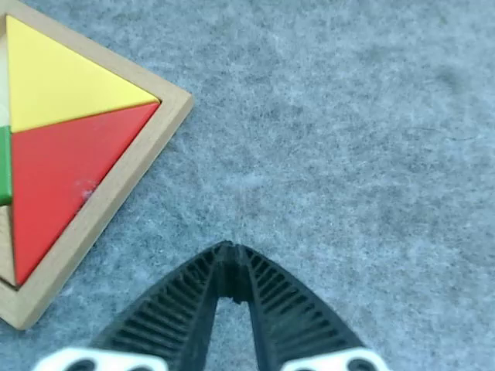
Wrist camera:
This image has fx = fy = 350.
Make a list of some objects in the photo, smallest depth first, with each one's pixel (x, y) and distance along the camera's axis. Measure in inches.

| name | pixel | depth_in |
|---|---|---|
| red triangle block | [56, 168] | 6.0 |
| green block | [5, 165] | 6.0 |
| wooden puzzle tray | [81, 123] | 6.3 |
| yellow triangle block | [50, 83] | 6.5 |

